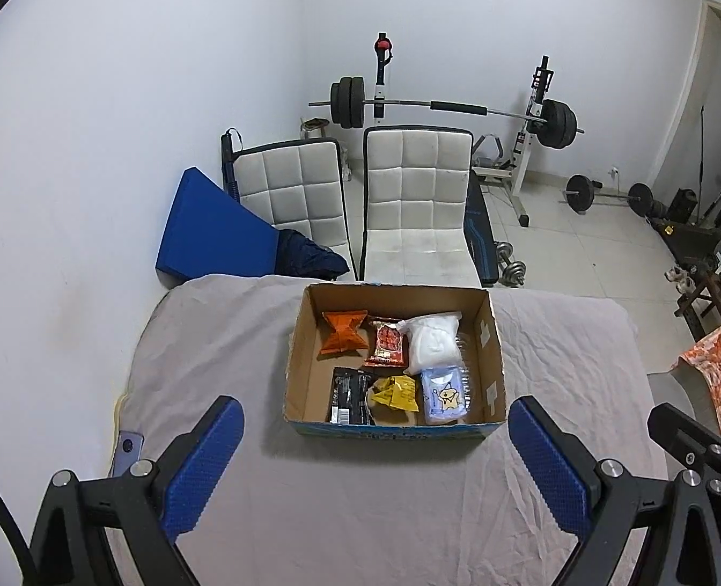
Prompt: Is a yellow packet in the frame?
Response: Yes.

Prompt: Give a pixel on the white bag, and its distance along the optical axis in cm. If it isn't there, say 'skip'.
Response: (432, 341), 56.0 centimetres

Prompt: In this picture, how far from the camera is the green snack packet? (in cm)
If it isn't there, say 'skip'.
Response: skip

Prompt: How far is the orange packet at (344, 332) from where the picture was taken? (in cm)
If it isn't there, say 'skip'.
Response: Approx. 58.6 centimetres.

